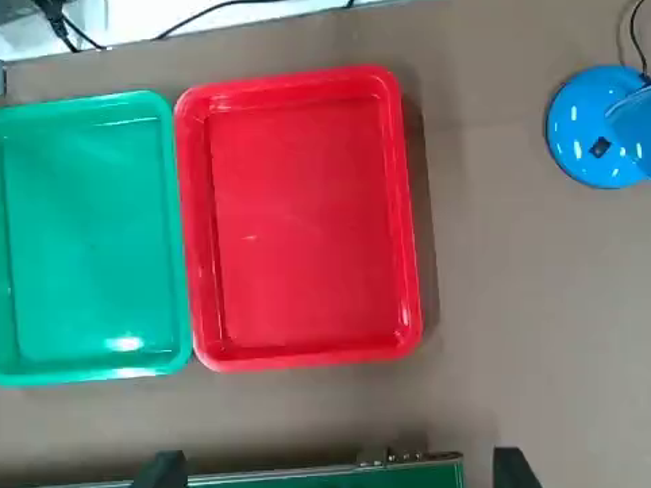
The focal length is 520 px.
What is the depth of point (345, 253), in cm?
61.6
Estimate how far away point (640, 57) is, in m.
0.597
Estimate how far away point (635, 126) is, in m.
0.309
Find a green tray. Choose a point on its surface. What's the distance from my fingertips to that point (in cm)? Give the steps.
Where the fingertips would meet: pixel (344, 452), depth ≈ 15.6 cm
Green tray: pixel (72, 198), depth ≈ 64.1 cm
Ahead = object depth - fingertip depth = 64.1 - 15.6 = 48.5 cm
Right of the fingertips ≈ -36.3 cm
Down from the fingertips ≈ -14.2 cm
Total distance = √(ahead² + right² + down²) = √(48.5² + (-36.3)² + (-14.2)²) = 62.2 cm
